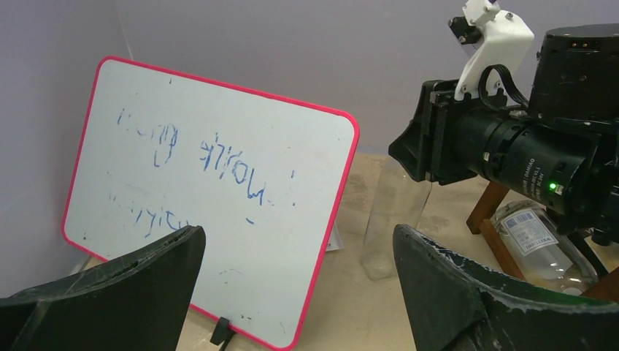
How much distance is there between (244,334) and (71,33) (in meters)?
0.518

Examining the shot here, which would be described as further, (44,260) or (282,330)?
(44,260)

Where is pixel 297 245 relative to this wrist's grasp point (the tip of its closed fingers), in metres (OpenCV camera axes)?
(-0.012, 0.054, 0.224)

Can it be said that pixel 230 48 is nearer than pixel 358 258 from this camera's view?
No

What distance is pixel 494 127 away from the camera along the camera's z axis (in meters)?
0.253

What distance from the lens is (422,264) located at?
10.9 centimetres

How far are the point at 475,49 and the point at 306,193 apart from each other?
220 mm

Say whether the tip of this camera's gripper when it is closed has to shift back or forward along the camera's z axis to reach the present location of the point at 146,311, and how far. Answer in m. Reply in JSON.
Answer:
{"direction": "back", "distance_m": 0.051}

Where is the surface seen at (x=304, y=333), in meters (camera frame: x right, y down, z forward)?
(-0.014, 0.213, 0.432)

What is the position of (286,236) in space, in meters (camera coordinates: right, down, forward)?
(-0.033, 0.069, 0.377)

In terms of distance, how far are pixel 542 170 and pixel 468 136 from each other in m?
0.071

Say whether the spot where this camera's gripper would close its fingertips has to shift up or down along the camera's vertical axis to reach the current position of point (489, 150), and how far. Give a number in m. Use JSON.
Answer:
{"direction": "up", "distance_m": 0.048}

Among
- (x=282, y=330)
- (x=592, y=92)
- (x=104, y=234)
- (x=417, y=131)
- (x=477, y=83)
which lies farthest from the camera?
(x=104, y=234)

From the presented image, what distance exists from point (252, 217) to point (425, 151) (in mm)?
218

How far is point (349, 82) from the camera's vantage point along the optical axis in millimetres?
626

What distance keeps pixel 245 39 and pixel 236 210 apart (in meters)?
0.356

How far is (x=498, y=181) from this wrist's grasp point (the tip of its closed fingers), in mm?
192

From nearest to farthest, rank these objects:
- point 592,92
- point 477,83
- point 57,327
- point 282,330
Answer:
point 57,327 → point 592,92 → point 477,83 → point 282,330

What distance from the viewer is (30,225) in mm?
443

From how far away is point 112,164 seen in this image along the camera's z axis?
1.522ft

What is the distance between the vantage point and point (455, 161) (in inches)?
11.82

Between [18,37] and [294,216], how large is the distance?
42.4cm

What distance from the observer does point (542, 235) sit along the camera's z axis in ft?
1.531

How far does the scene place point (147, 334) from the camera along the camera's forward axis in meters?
0.097

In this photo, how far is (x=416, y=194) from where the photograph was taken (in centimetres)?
38.7

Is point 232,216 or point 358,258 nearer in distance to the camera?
point 232,216

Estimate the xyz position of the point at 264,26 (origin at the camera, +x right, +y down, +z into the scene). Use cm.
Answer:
(-9.0, -27.6, 56.8)
